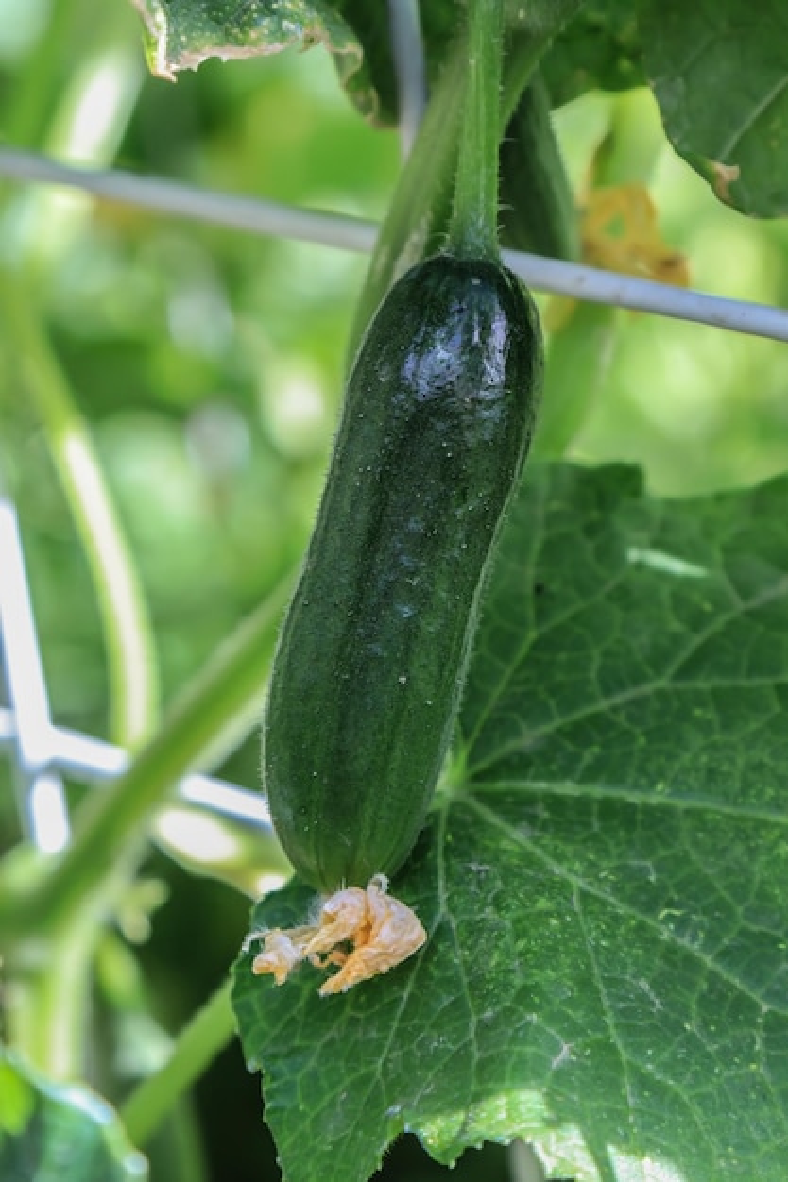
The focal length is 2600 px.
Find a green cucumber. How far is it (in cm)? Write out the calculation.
Pixel: (399, 567)
Edges: (320, 884), (473, 261)
Size in the image = √((473 - 320)² + (884 - 261)²) = 642 px
True size ≈ 11.3 cm
Depth = focal length × true size / size in the image = 2600 × 11.3 / 642 = 45.8 cm
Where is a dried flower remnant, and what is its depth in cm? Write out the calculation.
Pixel: (342, 931)
Edges: (252, 963), (418, 918)
Size in the image = √((418 - 252)² + (963 - 918)²) = 172 px
True size ≈ 3.1 cm
Depth = focal length × true size / size in the image = 2600 × 3.1 / 172 = 46.9 cm
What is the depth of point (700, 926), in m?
0.487
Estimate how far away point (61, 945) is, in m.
0.604
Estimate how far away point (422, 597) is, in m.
0.456
